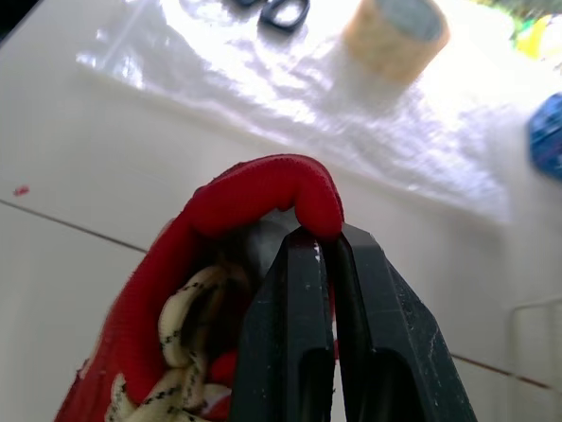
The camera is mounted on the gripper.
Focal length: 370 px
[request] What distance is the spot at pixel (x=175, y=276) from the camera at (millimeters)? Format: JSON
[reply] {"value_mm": 95}
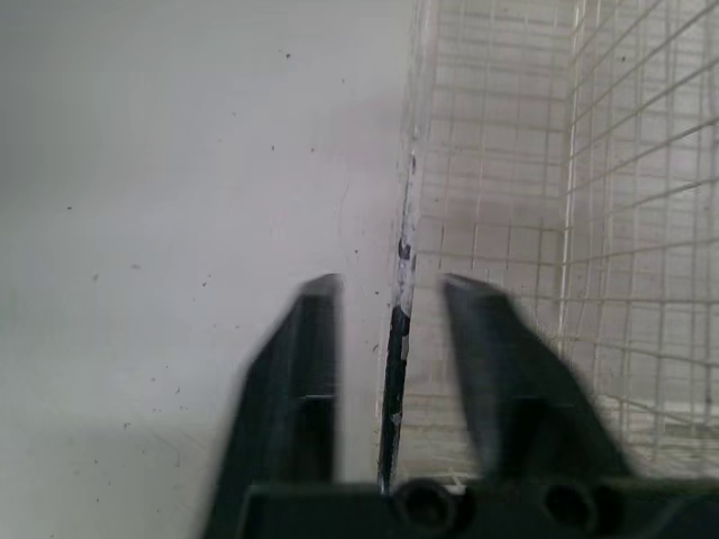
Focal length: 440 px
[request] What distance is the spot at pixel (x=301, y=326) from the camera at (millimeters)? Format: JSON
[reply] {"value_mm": 77}
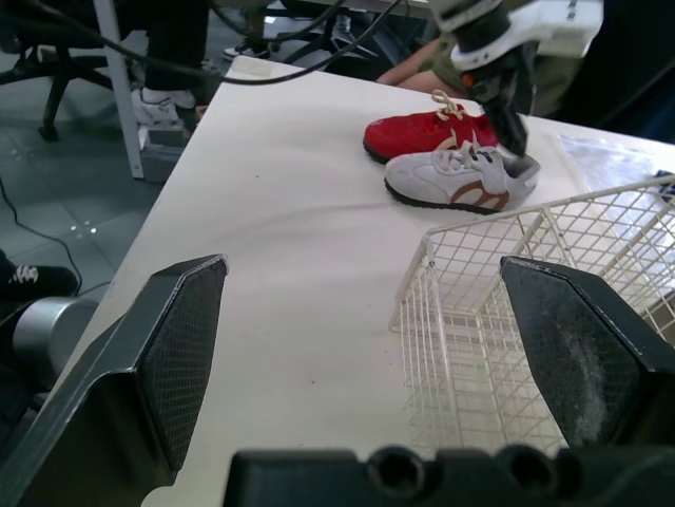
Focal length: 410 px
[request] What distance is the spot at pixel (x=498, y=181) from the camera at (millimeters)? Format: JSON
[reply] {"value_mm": 421}
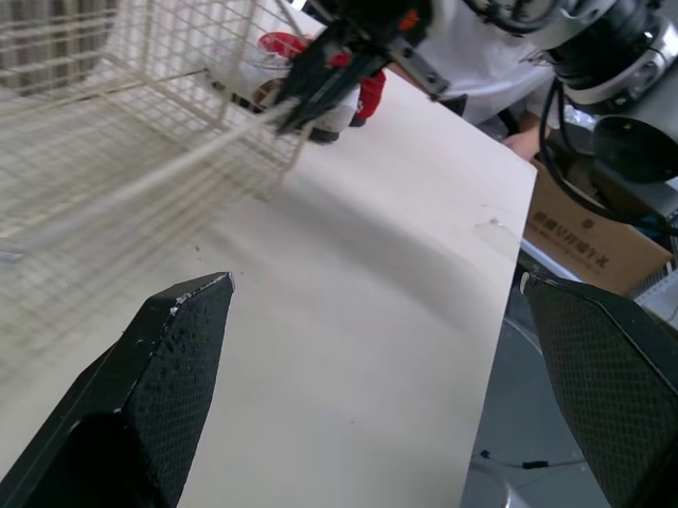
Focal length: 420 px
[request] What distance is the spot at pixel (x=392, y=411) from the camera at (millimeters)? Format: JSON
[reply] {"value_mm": 245}
